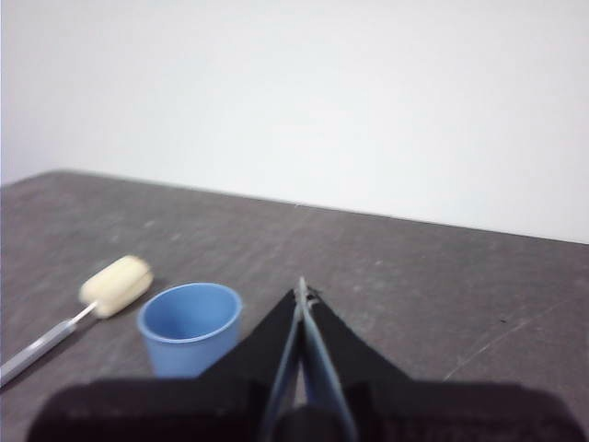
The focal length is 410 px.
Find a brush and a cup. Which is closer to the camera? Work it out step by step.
Brush: pixel (120, 286), depth ~ 50.2 cm
Cup: pixel (189, 327), depth ~ 37.6 cm
Comparison: 37.6 < 50.2
Closer to the camera: cup
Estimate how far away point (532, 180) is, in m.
0.687
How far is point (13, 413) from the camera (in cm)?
37.7
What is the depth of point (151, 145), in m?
0.886
